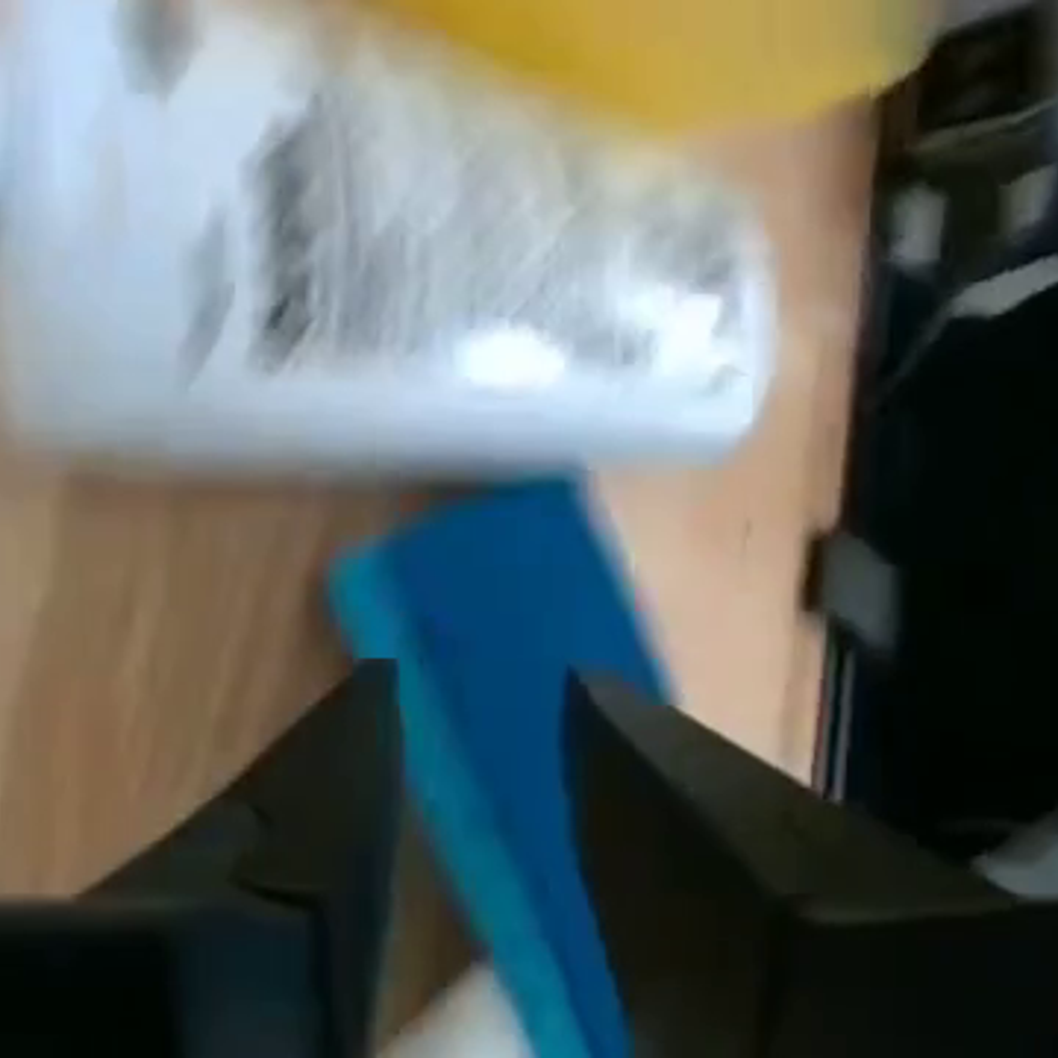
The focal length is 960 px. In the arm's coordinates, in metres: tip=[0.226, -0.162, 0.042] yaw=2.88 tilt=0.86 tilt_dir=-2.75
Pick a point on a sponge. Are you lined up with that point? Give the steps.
Sponge: at (486, 733)
Where the gripper would land if it went straight down: (224, 692)
Gap right in the image ≈ 0.033 m
Gap up in the image ≈ -0.006 m
Image right, in the arm's axes = (cos(yaw), sin(yaw)) = (cos(2.88), sin(2.88)) = (-0.966, 0.259)
Image up, in the arm's axes = (-sin(yaw), cos(yaw)) = (-0.259, -0.966)
Move = gap right × image right + gap up × image up = 0.033 × (-0.966, 0.259) + (-0.006) × (-0.259, -0.966) = (-0.030, 0.014) m
New position = tip + move = (0.226, -0.162) + (-0.030, 0.014) = (0.196, -0.148) m
Distance to move = √((-0.030)² + 0.014²) = 0.033 m
Lined up (within 0.02 m)? 0.033 ≥ 0.02, so no
